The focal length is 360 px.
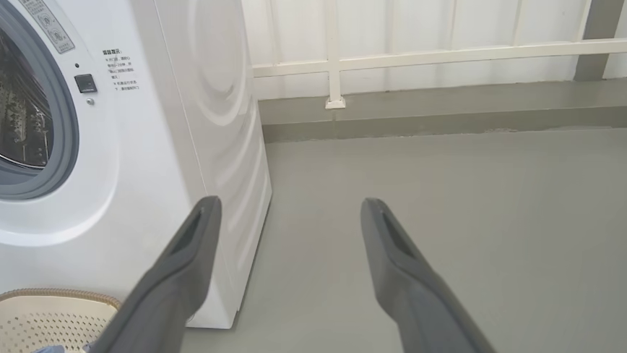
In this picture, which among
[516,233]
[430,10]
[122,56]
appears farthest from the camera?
[430,10]

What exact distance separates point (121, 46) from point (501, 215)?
0.811 m

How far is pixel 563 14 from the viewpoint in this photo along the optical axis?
1065 millimetres

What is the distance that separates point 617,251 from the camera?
2.347ft

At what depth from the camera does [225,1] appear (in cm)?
56.8

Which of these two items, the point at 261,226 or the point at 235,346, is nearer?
the point at 235,346

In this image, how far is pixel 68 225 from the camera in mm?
511

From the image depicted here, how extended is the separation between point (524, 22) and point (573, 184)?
0.512m

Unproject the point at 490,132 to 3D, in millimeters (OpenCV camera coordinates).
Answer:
(551, -140, 1159)

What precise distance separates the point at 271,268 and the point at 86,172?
1.354 feet

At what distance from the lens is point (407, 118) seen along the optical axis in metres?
1.164

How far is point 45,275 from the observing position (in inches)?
21.90

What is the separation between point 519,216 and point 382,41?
66.1 centimetres

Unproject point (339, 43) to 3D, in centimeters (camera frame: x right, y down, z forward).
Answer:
(8.8, -43.9, 116.9)

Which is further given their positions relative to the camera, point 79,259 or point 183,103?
point 79,259

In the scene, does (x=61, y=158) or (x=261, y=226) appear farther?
(x=261, y=226)

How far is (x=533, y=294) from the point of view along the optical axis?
2.153 ft

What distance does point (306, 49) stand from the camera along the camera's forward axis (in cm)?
117.8

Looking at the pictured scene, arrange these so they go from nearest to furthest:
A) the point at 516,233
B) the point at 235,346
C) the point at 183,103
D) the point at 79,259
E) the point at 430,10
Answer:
the point at 183,103 → the point at 79,259 → the point at 235,346 → the point at 516,233 → the point at 430,10

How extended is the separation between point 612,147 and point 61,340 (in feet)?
4.451

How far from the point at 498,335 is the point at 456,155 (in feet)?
1.880

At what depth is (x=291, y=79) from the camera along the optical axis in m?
1.262

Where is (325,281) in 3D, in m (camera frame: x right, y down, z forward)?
(0.022, 0.202, 0.712)
